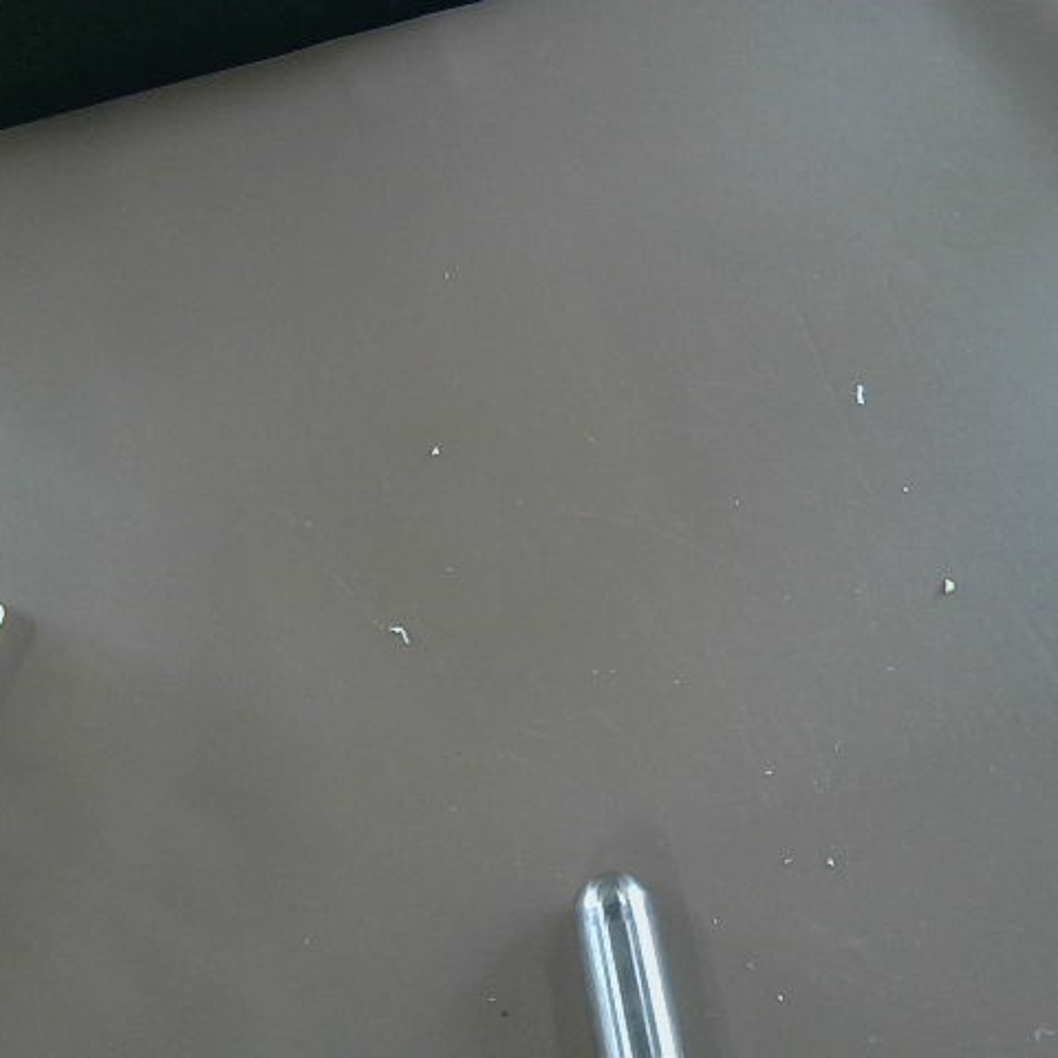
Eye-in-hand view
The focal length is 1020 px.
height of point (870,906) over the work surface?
~0.0 cm.

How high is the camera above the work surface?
~32.3 cm.

